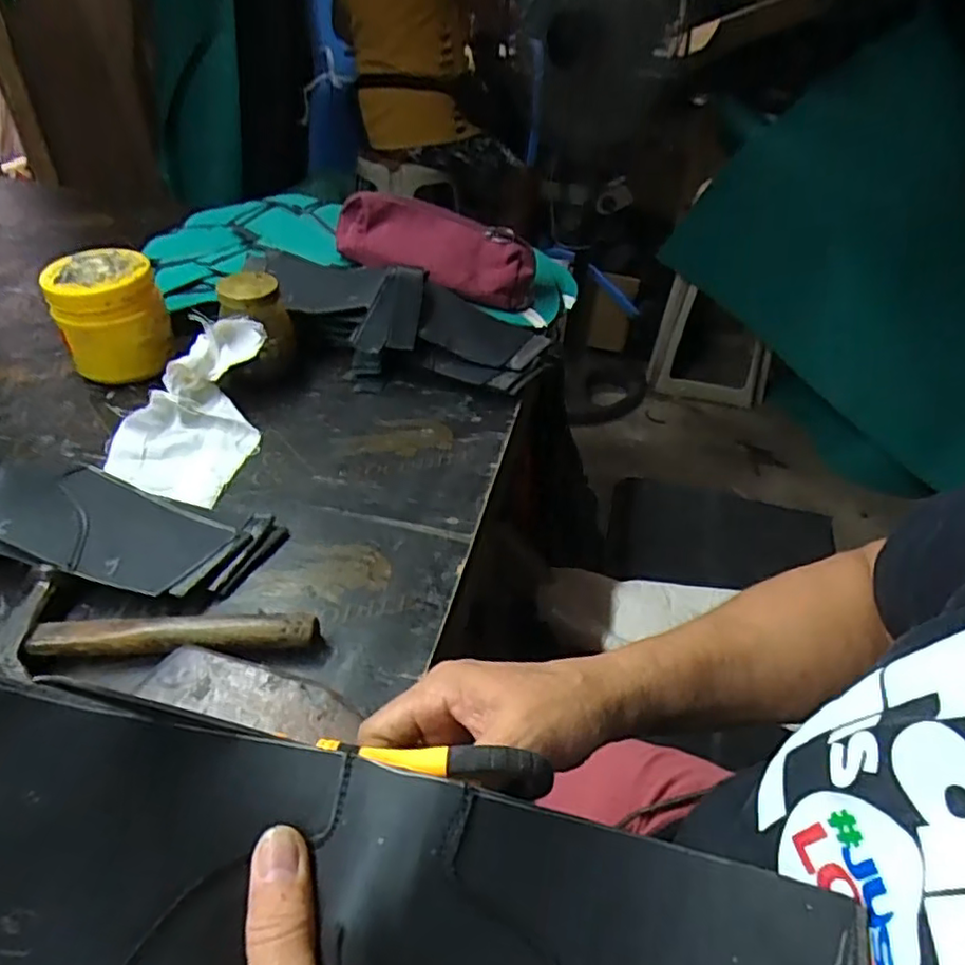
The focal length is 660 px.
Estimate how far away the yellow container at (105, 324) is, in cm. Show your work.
Edge pixels: (87, 249), (134, 382)
True size ≈ 13.5 cm
Size in pixels = √((134 − 87)² + (382 − 249)²) = 141 px
Distance from the camera = focal length × true size / size in pixels = 660 × 13.5 / 141 = 63.2 cm
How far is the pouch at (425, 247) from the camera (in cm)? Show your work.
Edge pixels: (339, 216), (534, 280)
True size ≈ 23.2 cm
Size in pixels = √((534 − 339)² + (280 − 216)²) = 205 px
Distance from the camera = focal length × true size / size in pixels = 660 × 23.2 / 205 = 74.7 cm
